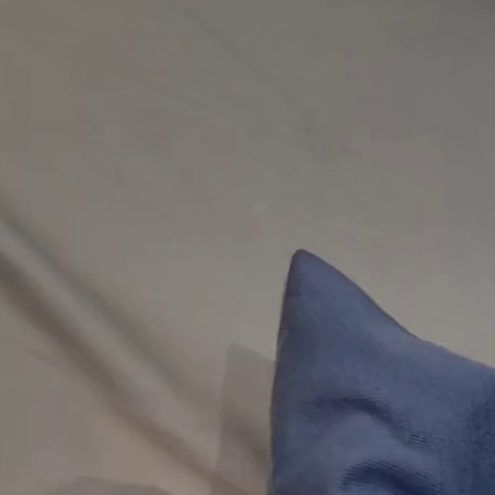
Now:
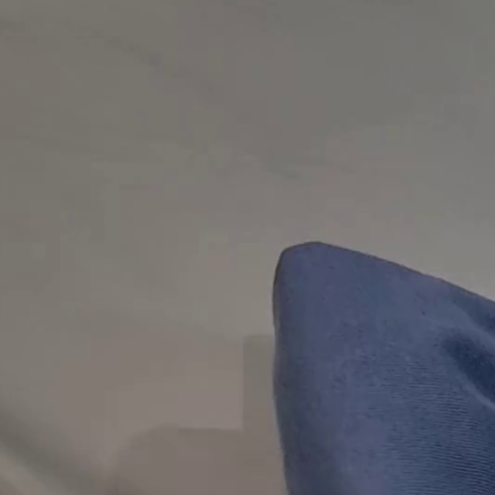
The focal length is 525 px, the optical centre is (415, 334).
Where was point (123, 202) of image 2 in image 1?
[187, 134]
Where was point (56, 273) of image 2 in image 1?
[123, 166]
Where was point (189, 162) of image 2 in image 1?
[246, 122]
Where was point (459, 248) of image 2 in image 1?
[449, 239]
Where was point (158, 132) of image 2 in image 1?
[224, 95]
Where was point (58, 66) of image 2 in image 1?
[148, 25]
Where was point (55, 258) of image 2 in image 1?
[124, 155]
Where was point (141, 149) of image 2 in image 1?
[209, 102]
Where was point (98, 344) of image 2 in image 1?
[147, 222]
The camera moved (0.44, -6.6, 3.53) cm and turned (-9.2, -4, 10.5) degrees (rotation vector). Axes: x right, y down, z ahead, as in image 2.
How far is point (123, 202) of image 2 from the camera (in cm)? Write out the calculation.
Same point in image 1: (187, 134)
Lens distortion: too large to triangulate
Depth by eye ≈ 20.8 cm
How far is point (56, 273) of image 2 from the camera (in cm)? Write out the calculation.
Same point in image 1: (123, 166)
Lens distortion: too large to triangulate
Depth by eye ≈ 18.2 cm
